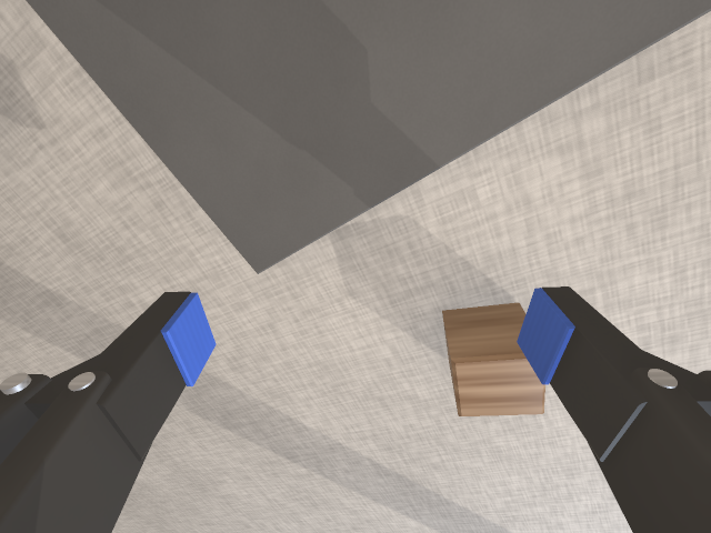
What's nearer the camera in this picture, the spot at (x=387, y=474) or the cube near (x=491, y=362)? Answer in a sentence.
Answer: Measured from the camera, the closer of the spot at (x=387, y=474) and the cube near (x=491, y=362) is the cube near (x=491, y=362).
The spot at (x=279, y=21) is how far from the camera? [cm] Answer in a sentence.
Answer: Seen from the camera, the spot at (x=279, y=21) lies at a depth of 9.0 centimetres.
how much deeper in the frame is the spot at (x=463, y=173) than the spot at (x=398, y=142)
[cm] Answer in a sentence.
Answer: The spot at (x=463, y=173) sits deeper in the scene than the spot at (x=398, y=142), by 2.3 centimetres.
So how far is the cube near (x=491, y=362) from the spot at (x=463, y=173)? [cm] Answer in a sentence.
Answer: Measured point to point, the cube near (x=491, y=362) and the spot at (x=463, y=173) are 7.6 centimetres apart.
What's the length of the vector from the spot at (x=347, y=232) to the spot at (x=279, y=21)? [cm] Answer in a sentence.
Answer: The vector from the spot at (x=347, y=232) to the spot at (x=279, y=21) has a length of 7.9 centimetres.
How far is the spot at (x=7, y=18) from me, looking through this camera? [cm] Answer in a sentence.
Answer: Judging by eye, the spot at (x=7, y=18) is 12.0 centimetres from the camera.
